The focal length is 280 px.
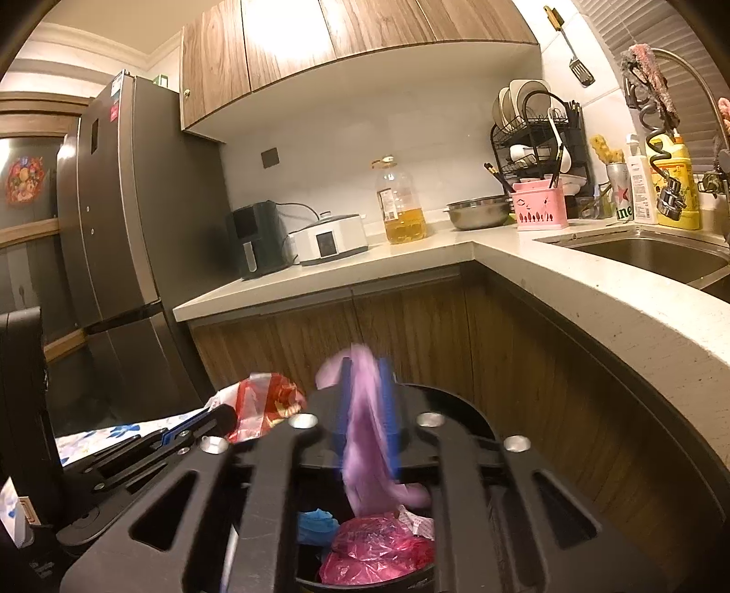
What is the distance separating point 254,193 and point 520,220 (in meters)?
1.182

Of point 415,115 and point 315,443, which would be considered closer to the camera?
point 315,443

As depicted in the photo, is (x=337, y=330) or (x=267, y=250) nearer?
(x=337, y=330)

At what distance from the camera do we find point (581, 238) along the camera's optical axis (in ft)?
1.615

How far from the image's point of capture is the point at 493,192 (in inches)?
44.68

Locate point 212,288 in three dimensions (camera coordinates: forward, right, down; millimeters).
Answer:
(1076, -637, -44)

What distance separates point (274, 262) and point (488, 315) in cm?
83.7

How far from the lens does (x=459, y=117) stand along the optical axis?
3.464 feet

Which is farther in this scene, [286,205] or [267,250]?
[286,205]

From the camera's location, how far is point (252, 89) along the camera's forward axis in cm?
80.0

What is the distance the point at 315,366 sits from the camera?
832 mm

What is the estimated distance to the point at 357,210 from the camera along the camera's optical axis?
1.226m

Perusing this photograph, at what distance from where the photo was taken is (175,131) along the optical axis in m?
0.851

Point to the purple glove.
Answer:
(365, 438)

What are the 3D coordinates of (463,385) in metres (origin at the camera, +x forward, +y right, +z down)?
(0.795, 0.305, 0.266)

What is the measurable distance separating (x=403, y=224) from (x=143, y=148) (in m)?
1.046

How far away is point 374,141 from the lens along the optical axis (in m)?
1.141

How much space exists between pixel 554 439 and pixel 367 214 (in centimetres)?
111.4
